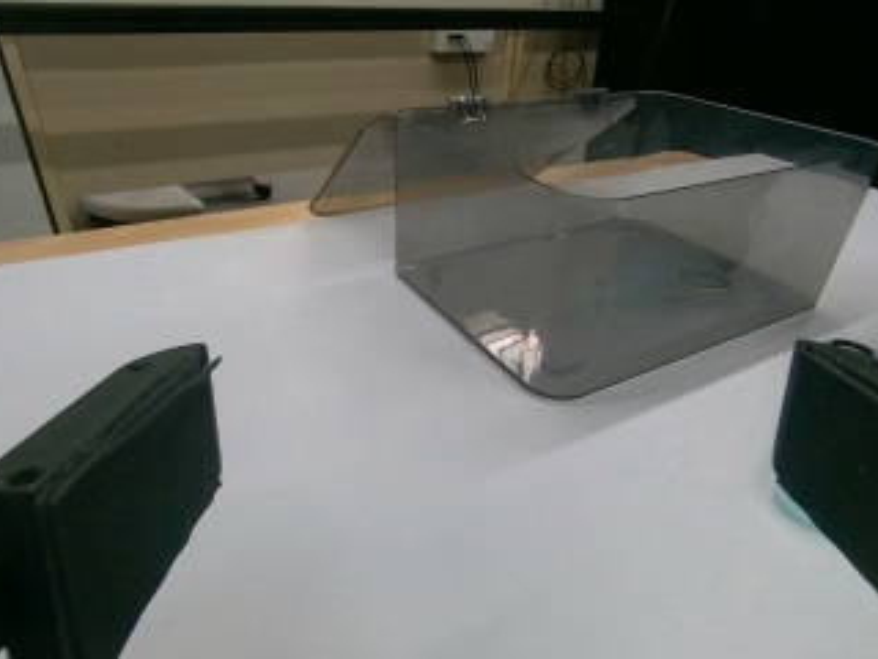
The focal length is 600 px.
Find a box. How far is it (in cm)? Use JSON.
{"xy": [615, 275], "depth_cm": 24.2}
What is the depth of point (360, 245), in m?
0.413
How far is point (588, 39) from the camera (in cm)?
167.8
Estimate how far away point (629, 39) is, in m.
1.417
